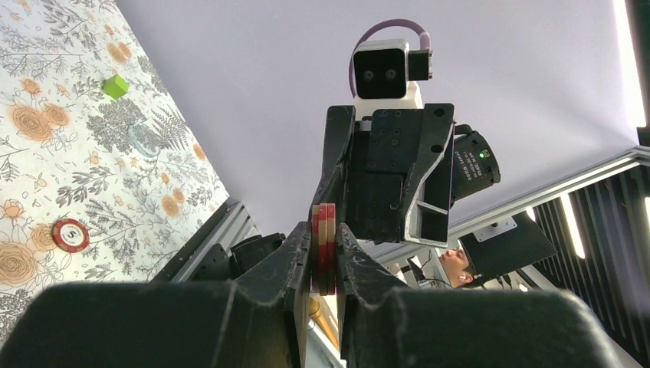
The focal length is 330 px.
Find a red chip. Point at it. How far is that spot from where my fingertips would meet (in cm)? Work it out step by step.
Where the fingertips would meet: at (321, 229), depth ≈ 14.9 cm
Red chip: at (70, 235), depth ≈ 35.9 cm
Ahead = object depth − fingertip depth = 35.9 − 14.9 = 21.0 cm
Right of the fingertips ≈ -28.0 cm
Down from the fingertips ≈ 3.4 cm
Distance = √(ahead² + right² + down²) = √(21.0² + (-28.0)² + 3.4²) = 35.2 cm
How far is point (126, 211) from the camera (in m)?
0.456
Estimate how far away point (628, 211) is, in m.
2.507
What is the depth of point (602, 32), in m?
0.692
